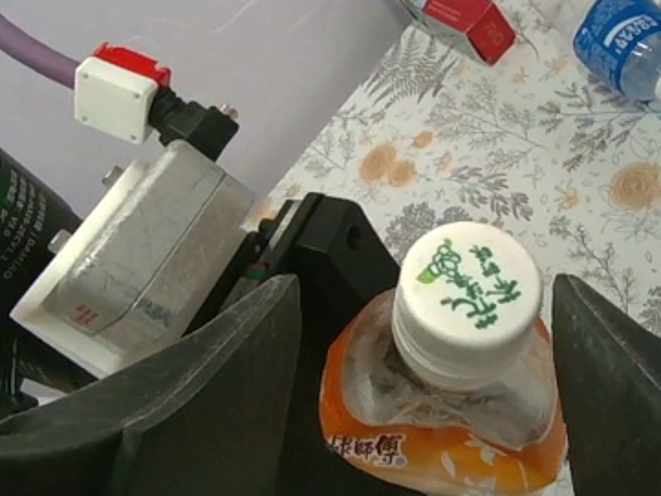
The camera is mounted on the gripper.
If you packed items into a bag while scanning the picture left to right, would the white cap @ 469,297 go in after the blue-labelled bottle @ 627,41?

No

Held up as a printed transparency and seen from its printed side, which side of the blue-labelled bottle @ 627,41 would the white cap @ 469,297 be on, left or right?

Left

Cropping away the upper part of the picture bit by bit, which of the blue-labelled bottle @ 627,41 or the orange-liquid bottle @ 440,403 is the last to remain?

The orange-liquid bottle

